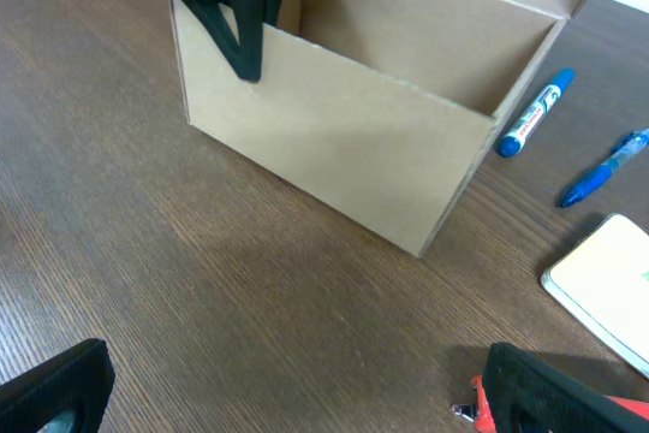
[request] If one sentence says the notepad is not left of centre and another says the notepad is not right of centre, which sentence is correct, the second or the first? Format: JSON
[reply] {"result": "the first"}
[request] If this photo were printed on thin paper, held up to a light and viewed from the back, on which side would the notepad be: right or left? Format: JSON
[reply] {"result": "left"}
